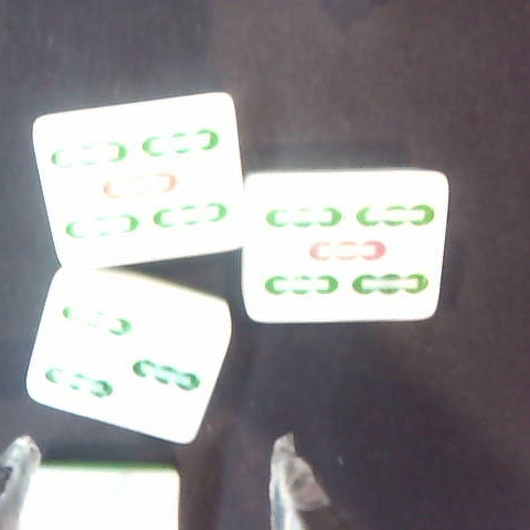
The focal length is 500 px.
Approach-axis distance from fingertips to the tile at (105, 499), please.
[1] 0.8 inches
[2] 1.3 inches
Answer:
[2]
The gripper should point straight at the tile at (105, 499). How far must it move in each in-plane direction?
[1] left: 0.7 inches, then down: 2.1 inches
[2] left: 0.7 inches, then up: 2.1 inches
Answer:
[1]
